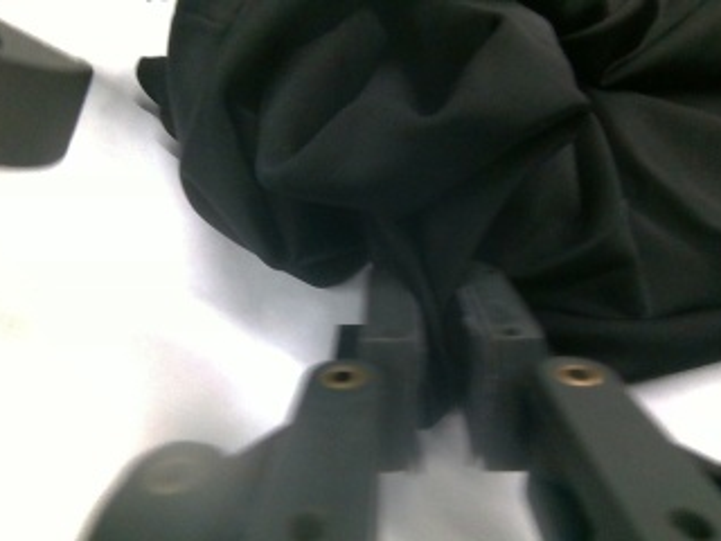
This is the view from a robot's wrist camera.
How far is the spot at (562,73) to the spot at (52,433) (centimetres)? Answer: The distance is about 11.5 centimetres.
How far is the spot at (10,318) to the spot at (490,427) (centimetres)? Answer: The distance is about 10.8 centimetres.
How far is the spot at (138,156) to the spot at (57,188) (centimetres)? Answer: The distance is about 2.2 centimetres.
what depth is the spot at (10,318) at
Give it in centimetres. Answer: The spot at (10,318) sits about 11.5 centimetres away.
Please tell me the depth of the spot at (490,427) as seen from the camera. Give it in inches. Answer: Around 2.9 inches.
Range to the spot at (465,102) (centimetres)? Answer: About 7.3 centimetres from the camera.
